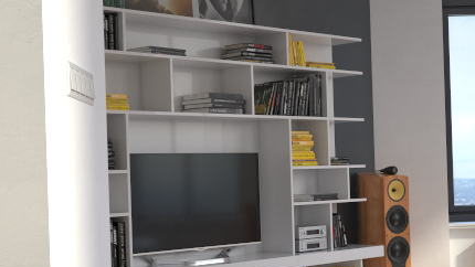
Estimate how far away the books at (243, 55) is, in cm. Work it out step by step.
Opposite edges: (222, 54), (272, 57)
Physical size ~ 34.6 cm
Apparent size = sqrt((272 - 222)**2 + (57 - 54)**2) = 50 px
Focal length ~ 980 px
Distance = focal length * physical size / apparent size = 980 * 34.6 / 50 = 678.2 cm
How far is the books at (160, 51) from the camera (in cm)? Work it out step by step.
Opposite edges: (127, 49), (185, 54)
Physical size ~ 36.4 cm
Apparent size = sqrt((185 - 127)**2 + (54 - 49)**2) = 58 px
Distance = focal length * physical size / apparent size = 980 * 36.4 / 58 = 615.0 cm
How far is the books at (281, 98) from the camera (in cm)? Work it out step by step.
Opposite edges: (284, 81), (280, 115)
Physical size ~ 23.5 cm
Apparent size = sqrt((284 - 280)**2 + (115 - 81)**2) = 34 px
Distance = focal length * physical size / apparent size = 980 * 23.5 / 34 = 677.4 cm
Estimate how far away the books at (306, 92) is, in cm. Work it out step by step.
Opposite edges: (313, 74), (313, 116)
Physical size ~ 30.4 cm
Apparent size = 116 - 74 = 42 px
Distance = focal length * physical size / apparent size = 980 * 30.4 / 42 = 709.3 cm
